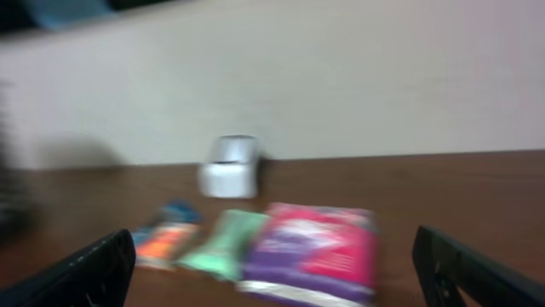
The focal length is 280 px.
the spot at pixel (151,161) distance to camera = 74.7 cm.
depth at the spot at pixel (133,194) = 60.8 cm.
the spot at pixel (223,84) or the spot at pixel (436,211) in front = The spot at pixel (436,211).
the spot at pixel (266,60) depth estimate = 56.9 cm.
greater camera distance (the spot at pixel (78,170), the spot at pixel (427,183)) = The spot at pixel (78,170).
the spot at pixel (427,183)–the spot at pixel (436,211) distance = 8.1 cm.
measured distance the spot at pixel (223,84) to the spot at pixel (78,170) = 55.0 cm.
